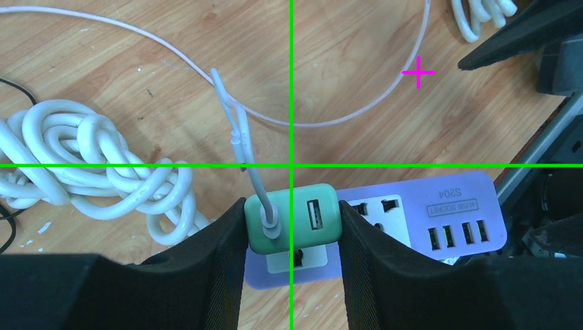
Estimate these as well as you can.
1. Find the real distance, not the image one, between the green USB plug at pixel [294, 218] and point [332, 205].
Looks like 0.7 inches.
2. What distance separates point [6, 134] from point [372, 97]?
approx 9.2 inches
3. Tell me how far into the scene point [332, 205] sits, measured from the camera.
Estimated at 4.9 inches.
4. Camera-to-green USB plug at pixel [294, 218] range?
The depth is 4.8 inches.
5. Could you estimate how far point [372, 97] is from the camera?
Estimated at 9.7 inches.
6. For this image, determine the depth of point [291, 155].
Depth: 8.9 inches.
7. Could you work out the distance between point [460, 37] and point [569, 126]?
I'd say 6.1 inches.
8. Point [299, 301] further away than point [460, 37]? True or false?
false
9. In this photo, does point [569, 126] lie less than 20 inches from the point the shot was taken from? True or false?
true
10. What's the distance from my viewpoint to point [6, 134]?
About 5.6 inches.
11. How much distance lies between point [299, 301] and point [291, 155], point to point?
approx 4.3 inches
